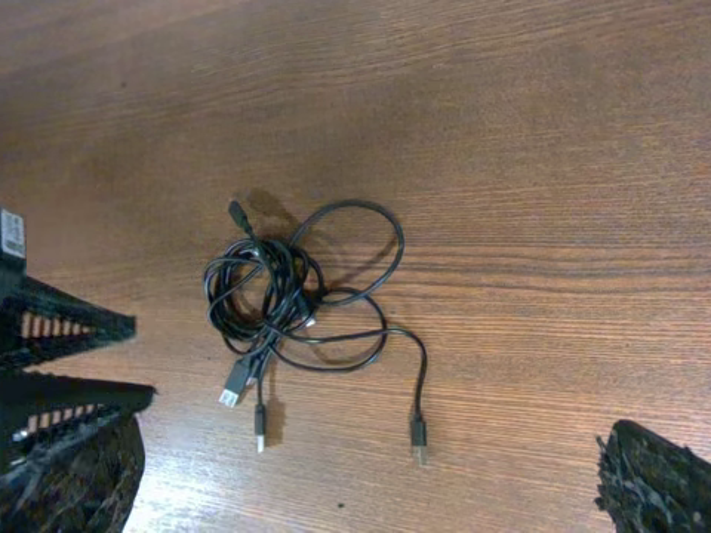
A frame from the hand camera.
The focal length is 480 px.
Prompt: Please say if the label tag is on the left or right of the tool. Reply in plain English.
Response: The label tag is positioned to the gripper's left.

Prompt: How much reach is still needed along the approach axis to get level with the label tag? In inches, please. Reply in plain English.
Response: Counting only the direction the gripper points, the label tag is ahead of the jaw tips by 4.7 inches.

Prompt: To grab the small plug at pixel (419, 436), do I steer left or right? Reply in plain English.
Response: Horizontally, the small plug at pixel (419, 436) is offset from the gripper to the right.

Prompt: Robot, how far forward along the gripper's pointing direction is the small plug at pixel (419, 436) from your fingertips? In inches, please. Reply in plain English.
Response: The approach-axis offset between the TCP and the small plug at pixel (419, 436) is 6.9 inches.

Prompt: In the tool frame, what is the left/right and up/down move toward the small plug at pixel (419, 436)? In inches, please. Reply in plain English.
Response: The alignment correction needed for the small plug at pixel (419, 436) in the tool frame is 1.1 inches to the right and 6.6 inches down.

